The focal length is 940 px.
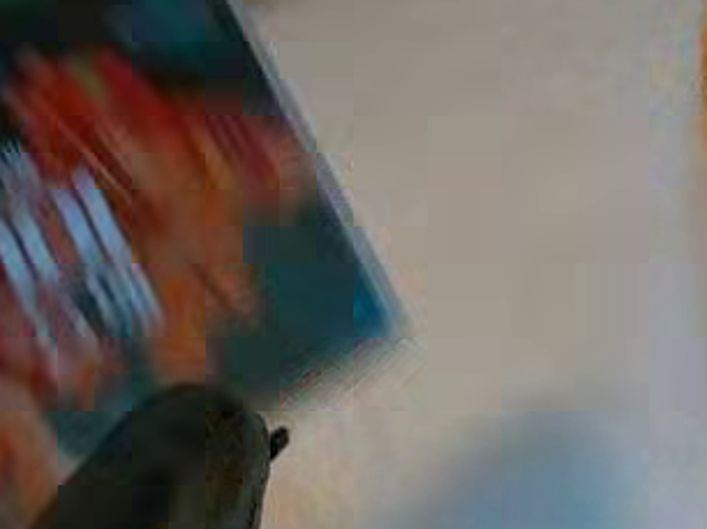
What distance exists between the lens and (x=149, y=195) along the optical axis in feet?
0.866

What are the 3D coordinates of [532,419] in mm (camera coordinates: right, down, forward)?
(72, 63, 370)

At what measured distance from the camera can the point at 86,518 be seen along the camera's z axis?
76 mm

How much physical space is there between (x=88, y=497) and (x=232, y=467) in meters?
0.017

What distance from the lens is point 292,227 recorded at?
26.0 cm

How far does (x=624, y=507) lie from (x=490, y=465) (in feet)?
0.212

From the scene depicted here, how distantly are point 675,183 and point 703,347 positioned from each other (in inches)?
6.11

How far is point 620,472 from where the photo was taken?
0.320m

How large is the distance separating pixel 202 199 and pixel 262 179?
17 millimetres

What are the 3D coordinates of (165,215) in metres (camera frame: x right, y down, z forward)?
(-0.049, -0.012, 0.263)

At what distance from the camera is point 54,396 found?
9.94 inches

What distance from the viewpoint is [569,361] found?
39.2 centimetres

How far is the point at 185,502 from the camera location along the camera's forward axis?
0.080 m

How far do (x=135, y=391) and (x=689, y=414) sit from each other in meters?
0.198

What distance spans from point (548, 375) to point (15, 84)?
0.753 feet

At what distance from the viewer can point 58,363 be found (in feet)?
0.836

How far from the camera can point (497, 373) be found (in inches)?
16.03

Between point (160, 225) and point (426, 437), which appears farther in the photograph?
point (426, 437)

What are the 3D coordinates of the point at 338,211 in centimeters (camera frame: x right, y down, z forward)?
(-0.3, -1.4, 26.1)
